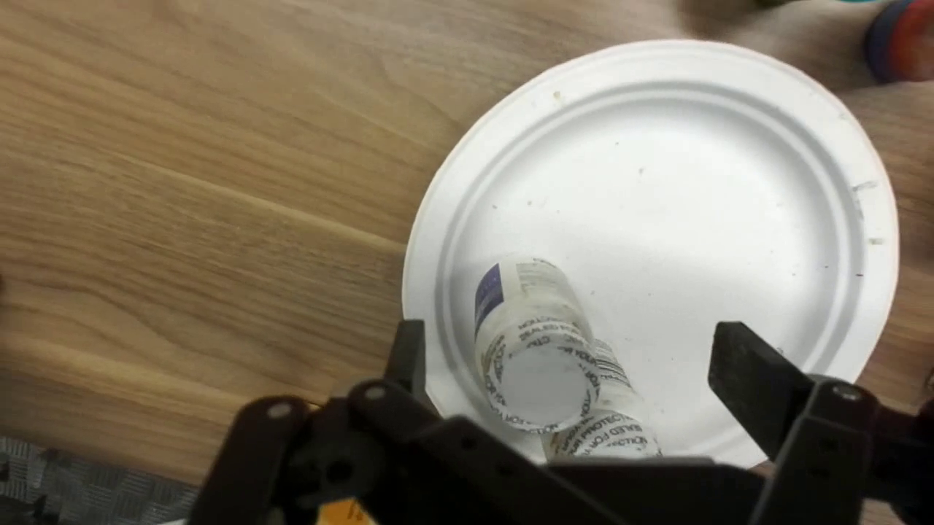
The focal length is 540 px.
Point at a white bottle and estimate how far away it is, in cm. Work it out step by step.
Pixel: (536, 363)
Opposite edges: (475, 355), (590, 333)
Span in the image = √((590 - 475)² + (355 - 333)²) = 117 px
Real span ≈ 4.2 cm
Distance = focal length × real span / span in the image = 540 × 4.2 / 117 = 19.4 cm
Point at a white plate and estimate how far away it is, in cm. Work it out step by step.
Pixel: (669, 168)
Opposite edges: (408, 244), (896, 258)
Span in the image = √((896 - 408)² + (258 - 244)²) = 488 px
Real span ≈ 21.3 cm
Distance = focal length × real span / span in the image = 540 × 21.3 / 488 = 23.6 cm
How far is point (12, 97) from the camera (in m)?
0.233
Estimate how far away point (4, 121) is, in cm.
23.6
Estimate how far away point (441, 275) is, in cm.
24.1
